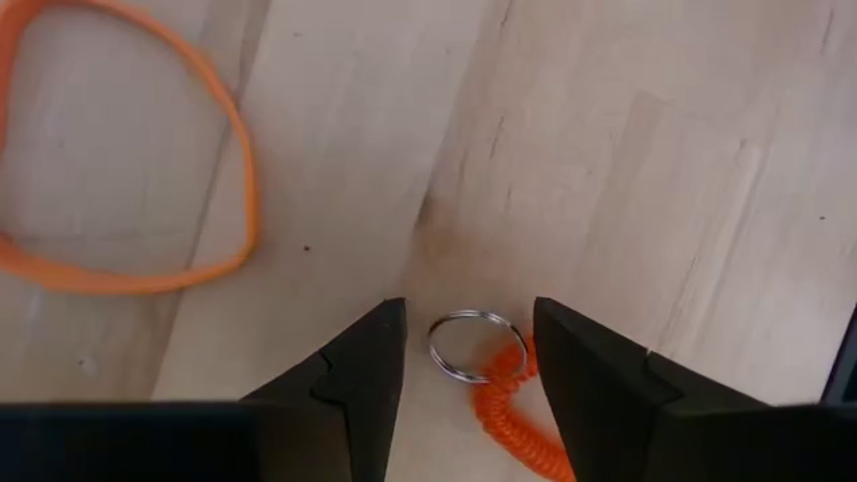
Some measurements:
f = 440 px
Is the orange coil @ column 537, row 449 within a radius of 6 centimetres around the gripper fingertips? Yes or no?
Yes
